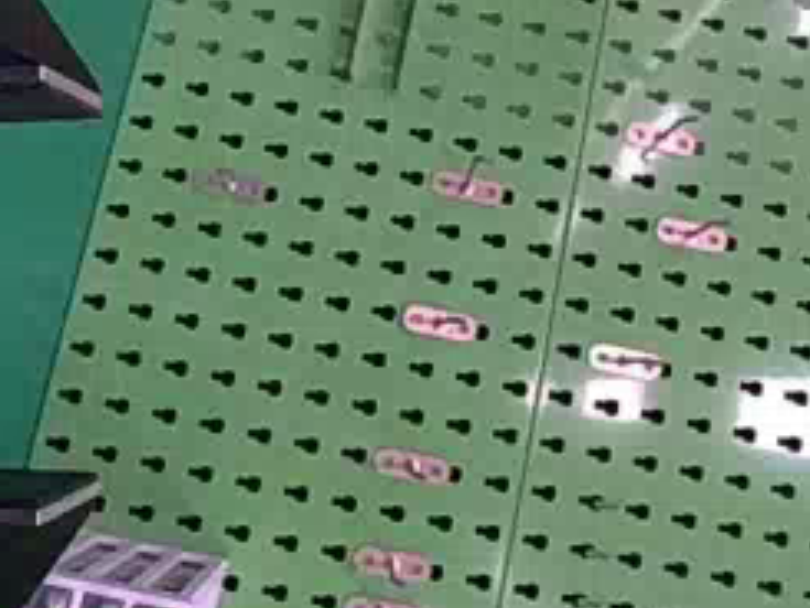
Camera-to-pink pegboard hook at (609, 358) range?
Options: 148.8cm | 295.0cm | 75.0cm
75.0cm
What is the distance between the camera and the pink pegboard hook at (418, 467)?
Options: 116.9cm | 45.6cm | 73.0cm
73.0cm
